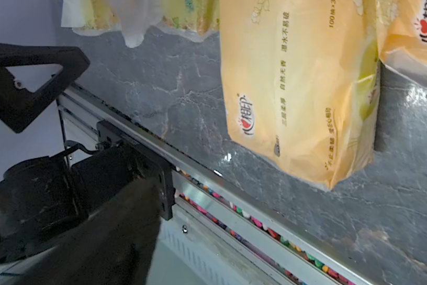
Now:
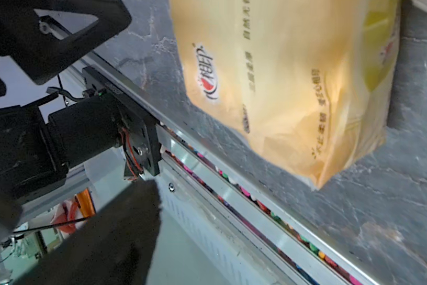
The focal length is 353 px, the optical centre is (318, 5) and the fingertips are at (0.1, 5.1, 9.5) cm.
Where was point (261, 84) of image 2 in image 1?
[291, 119]
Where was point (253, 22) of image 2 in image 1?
[287, 78]
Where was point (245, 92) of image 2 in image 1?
[278, 126]
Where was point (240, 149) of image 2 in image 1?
[258, 181]
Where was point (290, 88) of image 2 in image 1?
[311, 121]
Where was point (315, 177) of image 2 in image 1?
[328, 181]
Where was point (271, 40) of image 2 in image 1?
[299, 89]
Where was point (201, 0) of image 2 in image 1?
[249, 64]
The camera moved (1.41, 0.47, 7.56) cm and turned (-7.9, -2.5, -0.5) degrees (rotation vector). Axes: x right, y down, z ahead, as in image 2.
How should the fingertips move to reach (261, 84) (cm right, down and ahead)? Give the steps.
Same point in image 1: (291, 119)
Lens distortion: small
Corrected for the turn = (291, 119) rotated by (7.9, 2.5, 0.5) degrees = (306, 67)
Parallax in x = 306 − 261 = 45 px
Pixels from centre = 306 − 318 = -12 px
Depth = (focal length × move right − pixels from centre × move ahead) ÷ parallax = (353 × 1.41 − (-12) × 7.56) ÷ 45 = (497.73 − (-90.72)) ÷ 45 = 588.45 ÷ 45 = 13.1 cm
Right of the camera ≈ -2.1 cm
Down from the camera ≈ 2.7 cm
From the fingertips = (right, down, depth) − fingertips = (-2.1, 2.7, 13.1) − (0.1, 5.1, 9.5) = (-2.2, -2.4, 3.6) cm
Would the fingertips close on that exact spot? no
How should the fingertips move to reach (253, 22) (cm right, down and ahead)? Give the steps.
Same point in image 1: (287, 78)
Lens distortion: small
Corrected for the turn = (287, 78) rotated by (7.9, 2.5, 0.5) degrees = (303, 28)
Parallax in x = 303 − 253 = 50 px
Pixels from centre = 303 − 318 = -15 px
Depth = (focal length × move right − pixels from centre × move ahead) ÷ parallax = (353 × 1.41 − (-15) × 7.56) ÷ 50 = (497.73 − (-113.4)) ÷ 50 = 611.13 ÷ 50 = 12.2 cm
Right of the camera = (x − centre x) × depth ÷ focal length = (253 − 318) × 12.2 ÷ 353 = -2.2 cm
Down from the camera = (y − centre y) × depth ÷ focal length = (22 − 5) × 12.2 ÷ 353 = 0.6 cm
From the fingertips = (right, down, depth) − fingertips = (-2.2, 0.6, 12.2) − (0.1, 5.1, 9.5) = (-2.3, -4.5, 2.7) cm
Would the fingertips close on that exact spot? no
